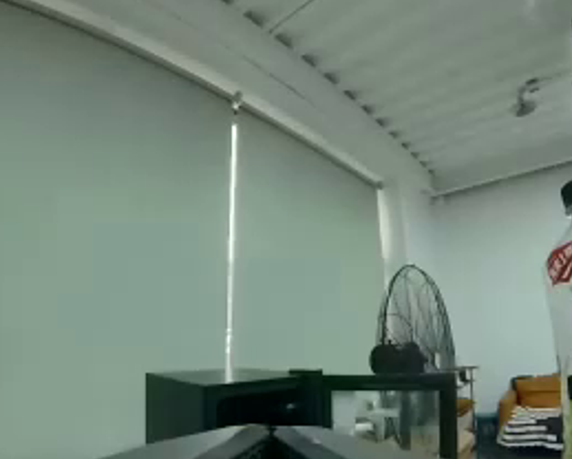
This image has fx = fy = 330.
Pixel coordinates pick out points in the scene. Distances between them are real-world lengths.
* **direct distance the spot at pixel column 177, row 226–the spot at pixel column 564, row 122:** 3.5 metres
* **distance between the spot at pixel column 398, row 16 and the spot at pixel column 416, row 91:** 0.8 metres
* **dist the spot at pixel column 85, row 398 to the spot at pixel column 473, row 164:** 4.1 metres
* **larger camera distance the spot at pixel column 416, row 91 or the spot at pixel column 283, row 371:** the spot at pixel column 416, row 91
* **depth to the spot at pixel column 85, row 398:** 1.1 metres
